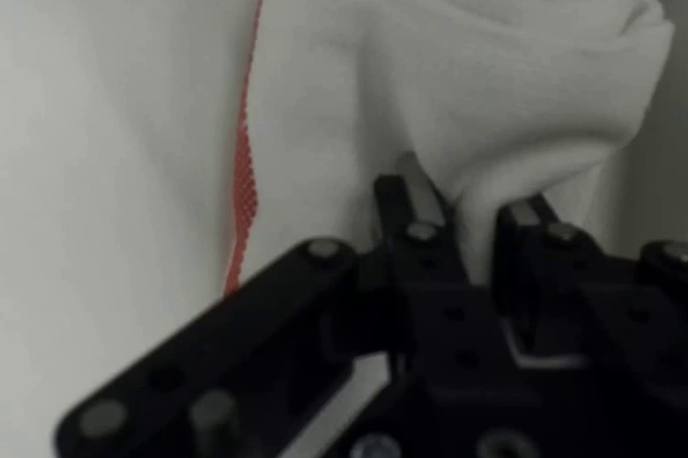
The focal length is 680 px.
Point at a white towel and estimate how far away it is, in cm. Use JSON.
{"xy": [459, 46], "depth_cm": 14.7}
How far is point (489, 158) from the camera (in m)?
0.149
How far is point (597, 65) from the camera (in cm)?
14.1
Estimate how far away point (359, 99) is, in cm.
16.4
